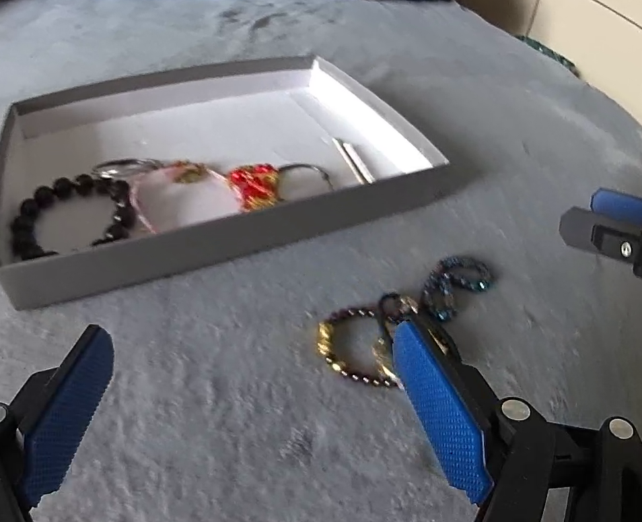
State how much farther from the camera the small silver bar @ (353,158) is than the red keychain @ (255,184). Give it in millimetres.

Approx. 62 mm.

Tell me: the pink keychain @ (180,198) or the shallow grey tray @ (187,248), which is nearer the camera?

The shallow grey tray.

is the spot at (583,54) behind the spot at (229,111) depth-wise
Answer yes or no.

Yes.

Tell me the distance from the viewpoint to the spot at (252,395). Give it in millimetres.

Approx. 180 mm.

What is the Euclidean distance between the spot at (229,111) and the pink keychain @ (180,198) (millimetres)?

Approx. 121 mm.

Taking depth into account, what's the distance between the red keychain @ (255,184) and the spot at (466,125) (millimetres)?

Approx. 274 mm.

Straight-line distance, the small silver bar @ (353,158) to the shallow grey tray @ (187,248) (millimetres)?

Approx. 162 mm.

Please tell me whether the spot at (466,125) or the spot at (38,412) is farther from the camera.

The spot at (466,125).

